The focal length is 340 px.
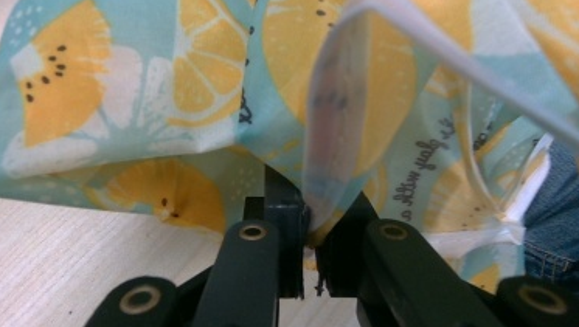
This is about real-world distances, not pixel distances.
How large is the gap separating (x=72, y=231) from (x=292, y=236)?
4.12 inches

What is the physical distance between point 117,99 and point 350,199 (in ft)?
0.209

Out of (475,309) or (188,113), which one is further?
(188,113)

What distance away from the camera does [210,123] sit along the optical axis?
9.6cm

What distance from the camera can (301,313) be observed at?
0.465 feet

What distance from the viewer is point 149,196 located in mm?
112

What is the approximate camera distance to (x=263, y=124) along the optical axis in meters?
0.078

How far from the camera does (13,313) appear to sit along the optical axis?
12.2 centimetres

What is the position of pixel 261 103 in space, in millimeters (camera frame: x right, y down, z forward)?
(-7, -14, 79)

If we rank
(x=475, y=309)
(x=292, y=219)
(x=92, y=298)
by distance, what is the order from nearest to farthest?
(x=475, y=309) < (x=292, y=219) < (x=92, y=298)

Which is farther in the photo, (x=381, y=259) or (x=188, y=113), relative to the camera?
(x=188, y=113)

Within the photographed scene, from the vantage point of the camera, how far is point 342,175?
0.081 metres

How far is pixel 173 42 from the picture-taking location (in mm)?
77

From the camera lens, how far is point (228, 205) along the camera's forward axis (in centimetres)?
10.9

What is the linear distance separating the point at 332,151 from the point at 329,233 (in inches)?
0.80

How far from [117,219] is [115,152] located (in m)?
0.060

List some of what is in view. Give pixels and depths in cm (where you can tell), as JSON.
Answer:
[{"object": "fabric", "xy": [179, 115], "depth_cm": 8.8}, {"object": "white strap", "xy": [472, 68]}]

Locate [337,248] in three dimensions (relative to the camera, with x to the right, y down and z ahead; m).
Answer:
(0.011, 0.020, 0.081)
